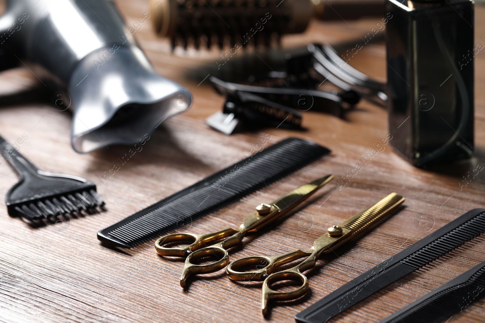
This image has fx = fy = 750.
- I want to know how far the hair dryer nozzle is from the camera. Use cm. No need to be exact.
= 47
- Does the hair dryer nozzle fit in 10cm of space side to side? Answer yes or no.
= yes
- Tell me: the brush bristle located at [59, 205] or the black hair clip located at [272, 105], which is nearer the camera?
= brush bristle
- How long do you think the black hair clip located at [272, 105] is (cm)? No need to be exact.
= 11
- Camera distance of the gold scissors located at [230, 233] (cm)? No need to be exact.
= 40
